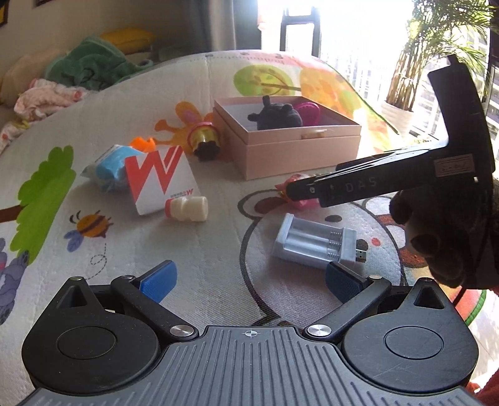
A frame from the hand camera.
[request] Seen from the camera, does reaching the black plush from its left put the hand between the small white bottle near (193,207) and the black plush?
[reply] Yes
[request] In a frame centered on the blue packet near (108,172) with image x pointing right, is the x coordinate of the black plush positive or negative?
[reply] Positive
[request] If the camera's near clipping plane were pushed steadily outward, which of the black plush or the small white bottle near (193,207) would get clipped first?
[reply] The small white bottle
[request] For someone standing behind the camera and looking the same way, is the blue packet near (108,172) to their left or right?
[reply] Left
